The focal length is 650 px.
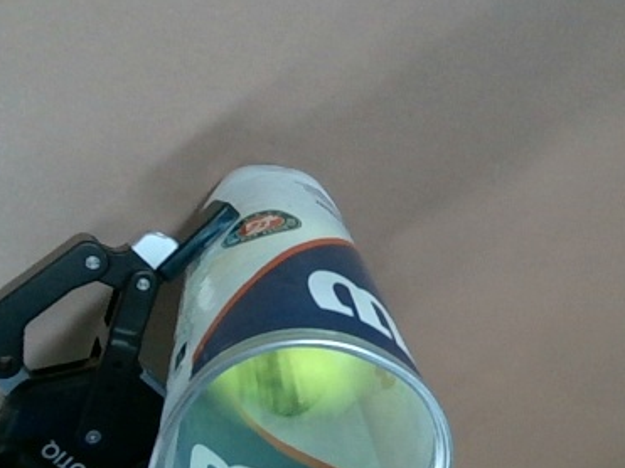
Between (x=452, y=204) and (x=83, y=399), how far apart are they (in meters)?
0.218

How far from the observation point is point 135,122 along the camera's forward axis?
329 millimetres

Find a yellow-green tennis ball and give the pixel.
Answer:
(283, 377)

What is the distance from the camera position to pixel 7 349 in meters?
0.231

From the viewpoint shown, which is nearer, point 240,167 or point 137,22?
point 137,22

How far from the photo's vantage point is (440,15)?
1.079 feet

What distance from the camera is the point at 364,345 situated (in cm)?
15.2

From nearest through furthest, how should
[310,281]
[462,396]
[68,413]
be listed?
[310,281], [68,413], [462,396]

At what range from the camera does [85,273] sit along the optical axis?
23.2 cm

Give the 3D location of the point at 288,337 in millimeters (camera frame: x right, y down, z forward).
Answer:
(-5, 24, 151)

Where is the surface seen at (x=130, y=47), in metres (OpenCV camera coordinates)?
(-0.084, -0.087, 0.318)

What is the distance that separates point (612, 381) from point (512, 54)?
232 millimetres

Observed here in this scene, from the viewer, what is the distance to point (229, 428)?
0.203 metres

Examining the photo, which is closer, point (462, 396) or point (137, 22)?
point (137, 22)

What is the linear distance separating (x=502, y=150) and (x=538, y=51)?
0.181 ft

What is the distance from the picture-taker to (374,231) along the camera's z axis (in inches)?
14.31

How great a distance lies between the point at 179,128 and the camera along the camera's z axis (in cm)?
33.3

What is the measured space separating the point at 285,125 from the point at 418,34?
82 mm
